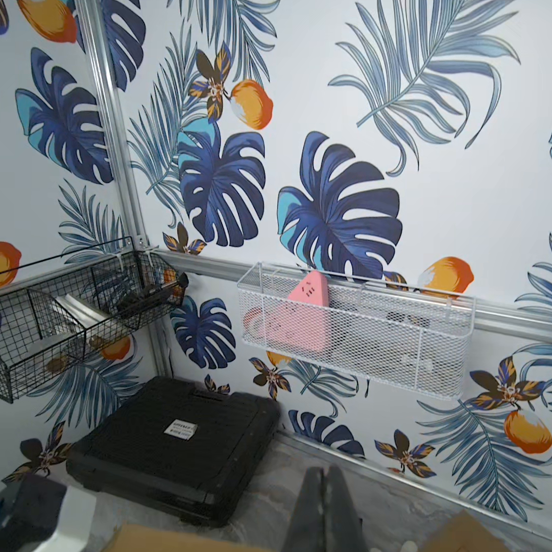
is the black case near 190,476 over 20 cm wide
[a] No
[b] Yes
b
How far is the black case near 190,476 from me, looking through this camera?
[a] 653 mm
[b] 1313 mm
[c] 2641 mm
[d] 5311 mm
a
